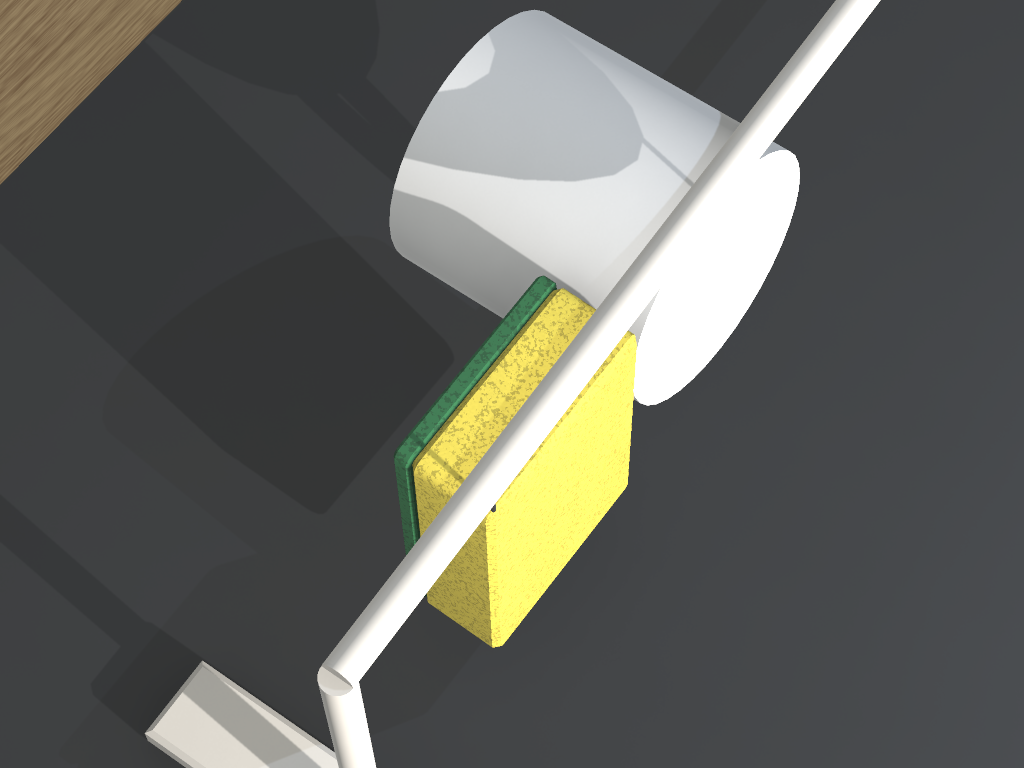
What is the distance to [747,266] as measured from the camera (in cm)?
88.7

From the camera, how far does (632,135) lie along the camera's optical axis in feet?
2.768

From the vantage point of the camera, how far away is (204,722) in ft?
3.014

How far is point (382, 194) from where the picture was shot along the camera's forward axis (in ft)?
3.314

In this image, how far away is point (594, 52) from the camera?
871 millimetres

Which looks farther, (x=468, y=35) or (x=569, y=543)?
(x=468, y=35)

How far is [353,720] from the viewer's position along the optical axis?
30.72 inches

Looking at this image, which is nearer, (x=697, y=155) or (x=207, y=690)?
(x=697, y=155)

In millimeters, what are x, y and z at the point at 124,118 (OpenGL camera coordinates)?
(-138, 95, -1024)

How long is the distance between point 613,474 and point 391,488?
97 millimetres

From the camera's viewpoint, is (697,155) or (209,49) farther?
(209,49)

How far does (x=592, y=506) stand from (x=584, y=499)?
0.015 m

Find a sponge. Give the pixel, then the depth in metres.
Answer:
(547, 481), 0.832 metres

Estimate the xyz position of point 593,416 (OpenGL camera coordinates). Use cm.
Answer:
(2.4, -0.9, -83.4)

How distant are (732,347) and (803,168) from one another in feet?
0.244

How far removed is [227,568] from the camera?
3.127ft

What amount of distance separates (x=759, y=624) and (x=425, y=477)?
176 millimetres

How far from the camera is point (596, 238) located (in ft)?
2.747
